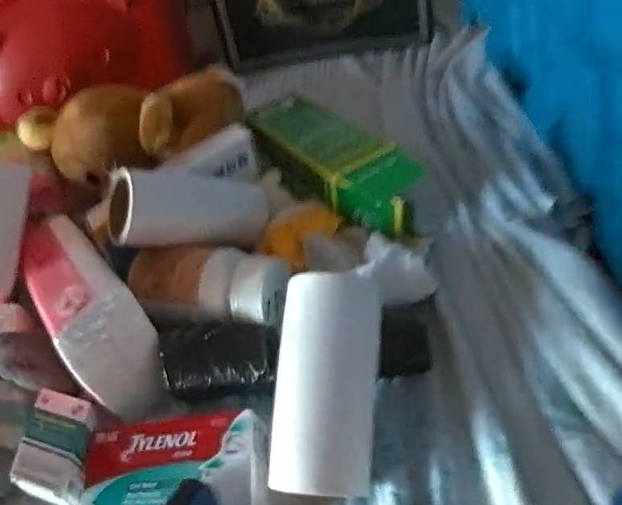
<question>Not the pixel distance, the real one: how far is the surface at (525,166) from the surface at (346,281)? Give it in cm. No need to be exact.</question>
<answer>The vector from the surface at (525,166) to the surface at (346,281) has a length of 19 centimetres.</answer>
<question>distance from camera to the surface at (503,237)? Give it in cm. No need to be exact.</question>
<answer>In this image, the depth of the surface at (503,237) is roughly 30 centimetres.</answer>
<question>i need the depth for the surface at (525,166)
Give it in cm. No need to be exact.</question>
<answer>From the viewpoint of this photo, the surface at (525,166) is 34 centimetres away.</answer>
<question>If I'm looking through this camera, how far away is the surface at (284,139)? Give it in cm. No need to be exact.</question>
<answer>From where the picture was taken, the surface at (284,139) is about 38 centimetres away.</answer>
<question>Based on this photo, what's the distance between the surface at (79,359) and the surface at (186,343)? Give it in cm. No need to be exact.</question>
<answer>In the real scene, the surface at (79,359) and the surface at (186,343) are separated by 6 centimetres, point to point.</answer>
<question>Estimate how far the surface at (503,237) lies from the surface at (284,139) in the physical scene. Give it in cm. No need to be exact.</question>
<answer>The direct distance between the surface at (284,139) and the surface at (503,237) works out to 18 centimetres.</answer>
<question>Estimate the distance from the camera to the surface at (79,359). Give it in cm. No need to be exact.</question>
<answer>The distance from the camera to the surface at (79,359) is 24 centimetres.</answer>
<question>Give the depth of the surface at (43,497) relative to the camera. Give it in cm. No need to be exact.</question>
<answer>From where the picture was taken, the surface at (43,497) is about 23 centimetres away.</answer>
